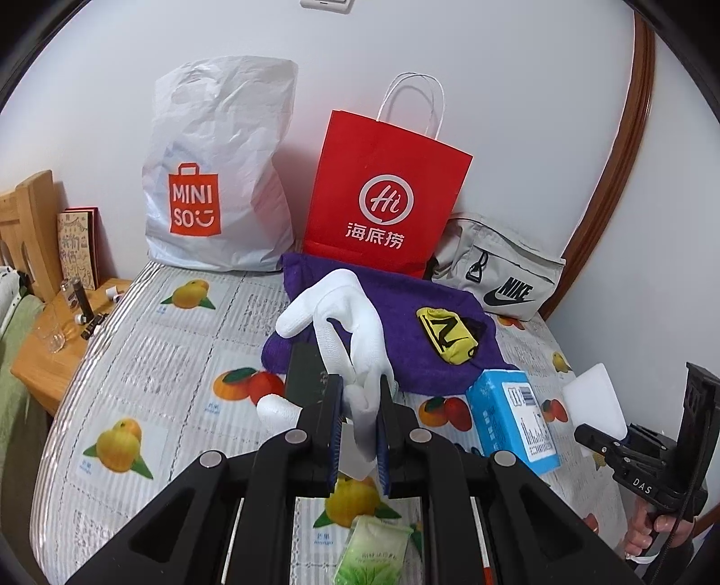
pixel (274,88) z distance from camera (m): 0.236
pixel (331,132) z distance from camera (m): 0.332
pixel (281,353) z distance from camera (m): 0.294
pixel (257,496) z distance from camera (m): 0.049
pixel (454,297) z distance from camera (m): 0.500
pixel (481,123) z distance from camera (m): 0.418
